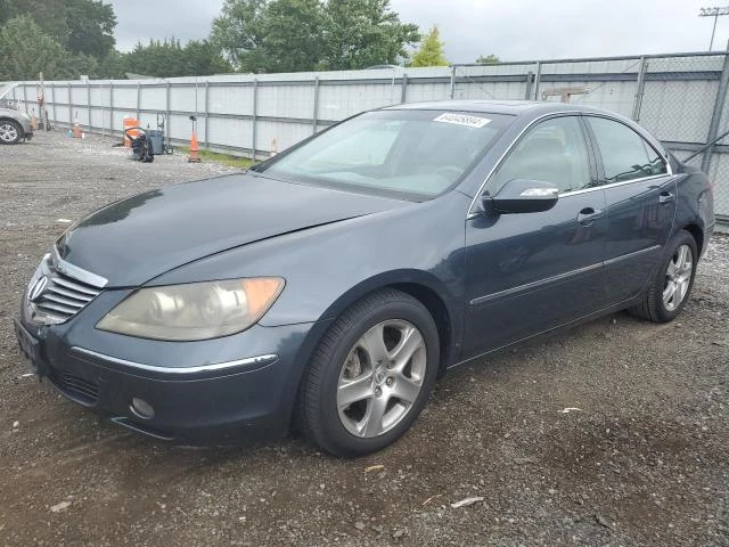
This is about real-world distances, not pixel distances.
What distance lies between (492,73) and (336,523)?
33.5 ft

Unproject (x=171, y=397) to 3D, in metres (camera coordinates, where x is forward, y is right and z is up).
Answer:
(2.12, -0.67, -0.43)

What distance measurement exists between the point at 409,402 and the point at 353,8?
1882 inches

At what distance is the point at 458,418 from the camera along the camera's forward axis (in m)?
3.03

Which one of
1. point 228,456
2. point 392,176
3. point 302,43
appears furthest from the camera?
point 302,43

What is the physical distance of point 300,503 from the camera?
2332 mm

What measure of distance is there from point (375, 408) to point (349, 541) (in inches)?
23.2

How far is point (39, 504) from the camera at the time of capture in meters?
2.26

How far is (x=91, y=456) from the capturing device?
2.56m

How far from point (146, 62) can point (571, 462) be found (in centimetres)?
8469

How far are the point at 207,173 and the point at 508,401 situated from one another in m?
11.7

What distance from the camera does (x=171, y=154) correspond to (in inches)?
719

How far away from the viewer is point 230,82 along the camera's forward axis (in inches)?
738

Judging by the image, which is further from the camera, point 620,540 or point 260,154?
point 260,154

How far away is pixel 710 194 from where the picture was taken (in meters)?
4.77

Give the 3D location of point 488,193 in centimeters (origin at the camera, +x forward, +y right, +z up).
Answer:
(296, 60, 39)

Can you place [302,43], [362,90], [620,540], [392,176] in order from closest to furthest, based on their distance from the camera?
[620,540]
[392,176]
[362,90]
[302,43]

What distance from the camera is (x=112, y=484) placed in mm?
2387

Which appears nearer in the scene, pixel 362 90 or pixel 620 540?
pixel 620 540

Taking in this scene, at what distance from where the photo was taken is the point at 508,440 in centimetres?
286

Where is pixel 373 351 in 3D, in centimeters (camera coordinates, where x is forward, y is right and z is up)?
(253, 4, -32)

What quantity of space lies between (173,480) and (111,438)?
455 millimetres

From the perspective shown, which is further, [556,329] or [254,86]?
[254,86]
